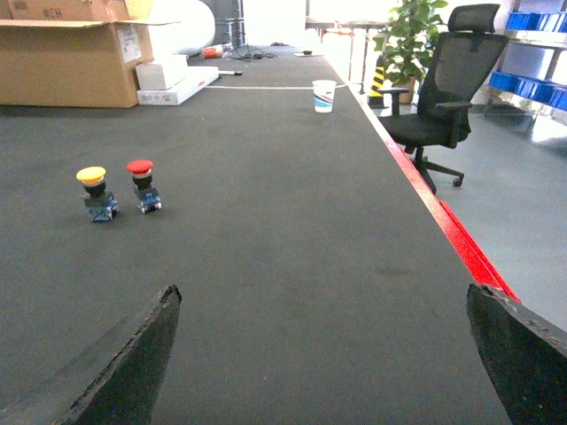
The left-right offset of the red edge strip located at <485, 274> with respect to the end effector is 23.8 centimeters to the right.
